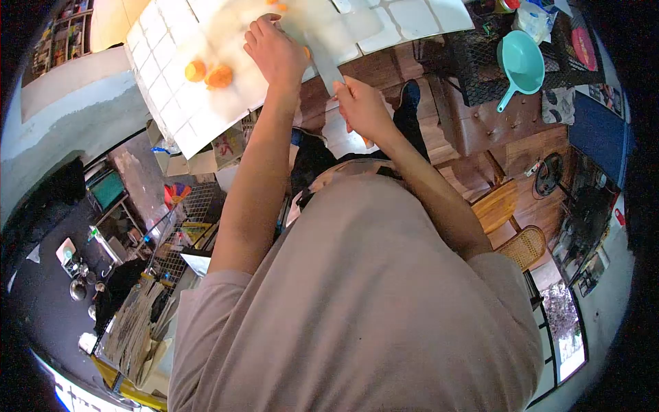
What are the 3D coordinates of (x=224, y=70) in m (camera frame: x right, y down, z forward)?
(-0.182, -0.252, 0.317)

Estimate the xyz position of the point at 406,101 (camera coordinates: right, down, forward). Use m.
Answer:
(0.504, -0.578, 1.036)

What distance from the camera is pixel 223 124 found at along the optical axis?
1.342 ft

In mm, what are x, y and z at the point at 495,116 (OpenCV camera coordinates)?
(808, -391, 646)

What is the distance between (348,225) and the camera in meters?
0.25

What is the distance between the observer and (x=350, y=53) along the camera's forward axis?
29.7 cm

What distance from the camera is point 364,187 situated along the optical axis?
1.033ft

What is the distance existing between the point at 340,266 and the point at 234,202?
0.17 meters

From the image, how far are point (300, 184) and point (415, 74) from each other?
3.127 ft

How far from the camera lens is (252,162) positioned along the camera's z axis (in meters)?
0.29

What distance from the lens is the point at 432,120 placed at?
1.05 m

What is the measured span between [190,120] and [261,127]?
10.24 inches

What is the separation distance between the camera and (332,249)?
226 millimetres

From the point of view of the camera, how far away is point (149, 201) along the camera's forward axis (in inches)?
79.00

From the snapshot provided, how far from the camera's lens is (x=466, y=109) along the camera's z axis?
2.287 feet
